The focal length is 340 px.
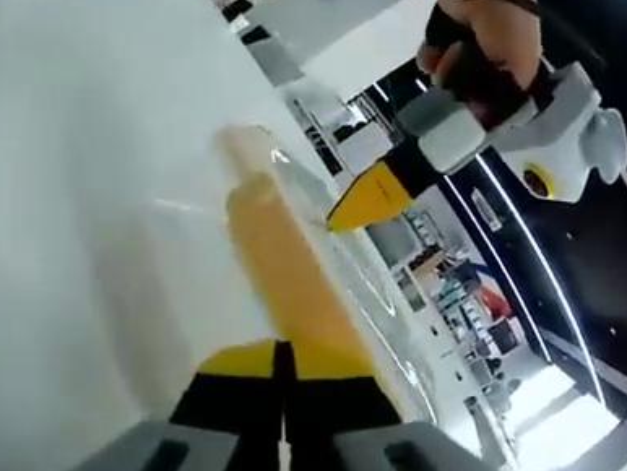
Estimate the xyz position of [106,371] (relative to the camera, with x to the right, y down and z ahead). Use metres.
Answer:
(-0.070, 0.050, 0.097)

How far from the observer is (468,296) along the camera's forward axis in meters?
4.91

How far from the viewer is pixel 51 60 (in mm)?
140

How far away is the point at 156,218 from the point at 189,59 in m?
0.35

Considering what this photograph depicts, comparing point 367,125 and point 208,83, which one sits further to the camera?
point 367,125

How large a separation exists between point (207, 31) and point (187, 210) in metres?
0.71

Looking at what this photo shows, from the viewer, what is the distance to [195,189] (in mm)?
236

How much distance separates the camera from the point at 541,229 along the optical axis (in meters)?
3.99

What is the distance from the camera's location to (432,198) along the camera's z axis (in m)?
5.42

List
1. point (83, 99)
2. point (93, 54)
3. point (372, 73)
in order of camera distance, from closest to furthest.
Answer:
point (83, 99) → point (93, 54) → point (372, 73)

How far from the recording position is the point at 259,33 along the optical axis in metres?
2.64

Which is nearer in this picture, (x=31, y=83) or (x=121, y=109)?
(x=31, y=83)

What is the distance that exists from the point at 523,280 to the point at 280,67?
16.266 ft

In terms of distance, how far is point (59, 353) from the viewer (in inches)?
3.27

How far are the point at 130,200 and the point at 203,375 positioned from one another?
0.12 meters

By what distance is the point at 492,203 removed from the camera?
188.07 inches

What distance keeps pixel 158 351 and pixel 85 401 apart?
4.5cm

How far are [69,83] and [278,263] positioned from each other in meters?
0.16

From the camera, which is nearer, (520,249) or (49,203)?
(49,203)

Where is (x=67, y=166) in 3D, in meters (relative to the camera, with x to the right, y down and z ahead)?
(-0.114, -0.029, 0.126)

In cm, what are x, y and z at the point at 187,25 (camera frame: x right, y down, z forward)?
(-24.2, -40.5, 54.0)

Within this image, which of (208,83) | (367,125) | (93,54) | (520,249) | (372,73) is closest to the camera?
(93,54)

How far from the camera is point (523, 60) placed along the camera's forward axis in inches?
4.54
